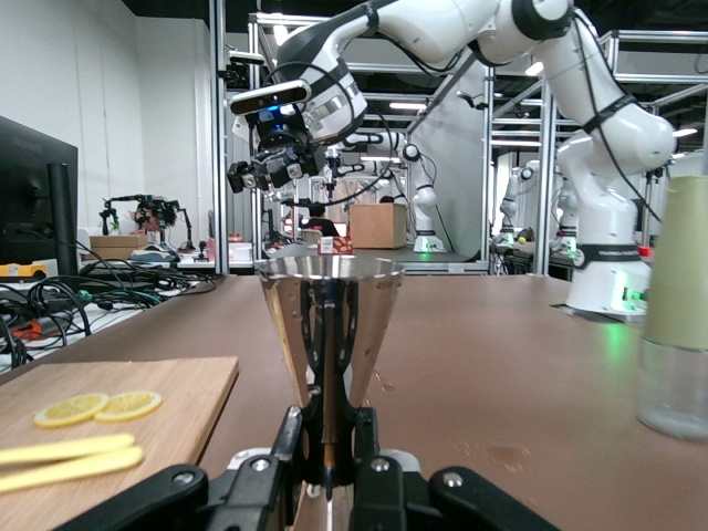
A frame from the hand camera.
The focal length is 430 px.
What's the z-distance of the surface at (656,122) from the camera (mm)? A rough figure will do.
I'd estimate 725mm.
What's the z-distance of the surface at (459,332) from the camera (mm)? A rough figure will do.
I'd estimate 767mm.
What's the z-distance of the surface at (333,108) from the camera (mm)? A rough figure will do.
I'd estimate 599mm.
